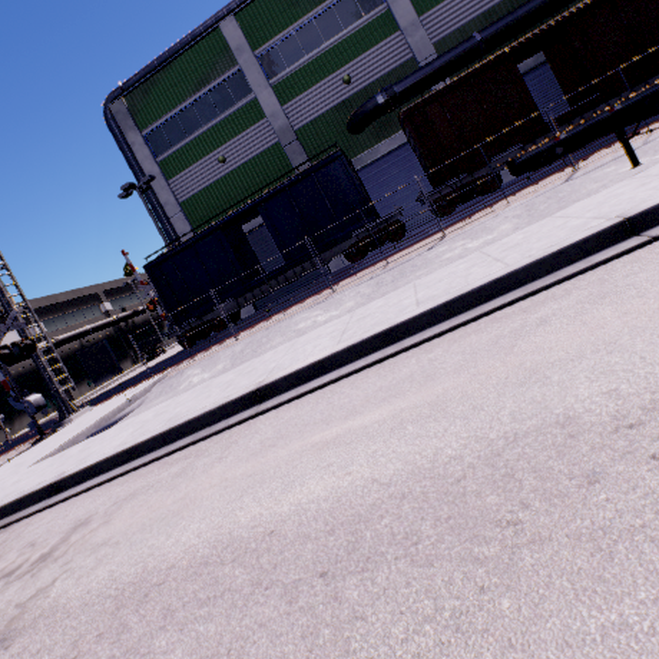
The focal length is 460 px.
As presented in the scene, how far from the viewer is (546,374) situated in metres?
3.48

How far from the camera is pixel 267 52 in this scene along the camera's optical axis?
23.4 meters

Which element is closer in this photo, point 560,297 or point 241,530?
point 241,530

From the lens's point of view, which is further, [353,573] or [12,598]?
[12,598]

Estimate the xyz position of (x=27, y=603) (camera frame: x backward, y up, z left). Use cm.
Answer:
(-411, -242, 270)

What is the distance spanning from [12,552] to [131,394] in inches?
445

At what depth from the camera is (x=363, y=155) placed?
2395 cm

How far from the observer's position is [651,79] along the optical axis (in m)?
17.2

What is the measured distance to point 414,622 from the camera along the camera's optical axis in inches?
80.3

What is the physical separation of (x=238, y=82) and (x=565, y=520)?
88.4 feet

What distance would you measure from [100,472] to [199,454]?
2.61m

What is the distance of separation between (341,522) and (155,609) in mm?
1349

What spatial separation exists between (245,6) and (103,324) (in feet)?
125

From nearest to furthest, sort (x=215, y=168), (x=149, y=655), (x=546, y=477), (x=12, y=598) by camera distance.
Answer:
(x=546, y=477), (x=149, y=655), (x=12, y=598), (x=215, y=168)

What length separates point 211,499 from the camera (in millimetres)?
4323

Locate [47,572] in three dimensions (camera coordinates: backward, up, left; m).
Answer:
(-4.60, -2.41, 2.83)

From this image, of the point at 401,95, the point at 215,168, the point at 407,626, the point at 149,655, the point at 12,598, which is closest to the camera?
the point at 407,626

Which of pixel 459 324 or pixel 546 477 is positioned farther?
pixel 459 324

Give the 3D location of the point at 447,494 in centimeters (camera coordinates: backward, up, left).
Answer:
(-272, -91, -64)

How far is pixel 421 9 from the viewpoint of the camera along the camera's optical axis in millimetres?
21834

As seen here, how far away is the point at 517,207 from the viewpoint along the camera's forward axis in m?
13.6

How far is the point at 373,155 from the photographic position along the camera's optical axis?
2388 cm

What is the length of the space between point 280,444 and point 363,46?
2389cm
